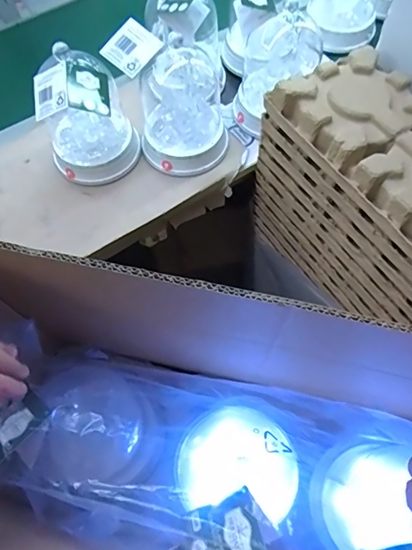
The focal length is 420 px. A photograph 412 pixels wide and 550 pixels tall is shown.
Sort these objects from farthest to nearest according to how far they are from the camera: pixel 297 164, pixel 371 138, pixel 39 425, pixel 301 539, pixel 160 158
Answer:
pixel 160 158, pixel 297 164, pixel 371 138, pixel 301 539, pixel 39 425

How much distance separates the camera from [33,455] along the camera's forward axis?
16.03 inches

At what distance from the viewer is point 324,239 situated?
2.217 ft

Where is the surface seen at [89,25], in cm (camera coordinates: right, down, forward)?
(-30.2, -65.0, 109.9)

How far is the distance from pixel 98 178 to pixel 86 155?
43 millimetres

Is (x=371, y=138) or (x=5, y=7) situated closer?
(x=371, y=138)

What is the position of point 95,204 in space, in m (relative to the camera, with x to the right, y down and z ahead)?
(-0.191, -0.121, 0.726)

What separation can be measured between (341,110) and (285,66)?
0.787 feet

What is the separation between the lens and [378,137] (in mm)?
569

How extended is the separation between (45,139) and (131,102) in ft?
0.578

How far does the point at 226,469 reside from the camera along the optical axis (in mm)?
502

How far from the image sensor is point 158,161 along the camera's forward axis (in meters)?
0.723

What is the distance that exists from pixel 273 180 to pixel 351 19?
41.3cm

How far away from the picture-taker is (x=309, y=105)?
599mm

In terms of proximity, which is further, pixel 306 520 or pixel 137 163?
pixel 137 163

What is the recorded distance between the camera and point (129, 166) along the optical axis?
2.435ft

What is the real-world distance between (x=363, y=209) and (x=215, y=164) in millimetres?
287

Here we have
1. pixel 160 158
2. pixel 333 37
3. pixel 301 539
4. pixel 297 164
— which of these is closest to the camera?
pixel 301 539

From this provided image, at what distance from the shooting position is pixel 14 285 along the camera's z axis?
44.2 centimetres

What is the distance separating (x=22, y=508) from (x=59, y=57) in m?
0.590

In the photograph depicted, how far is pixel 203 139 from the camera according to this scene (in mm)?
729

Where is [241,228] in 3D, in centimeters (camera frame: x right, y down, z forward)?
(8.0, -10.5, 95.0)

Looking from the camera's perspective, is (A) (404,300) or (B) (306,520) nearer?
(B) (306,520)
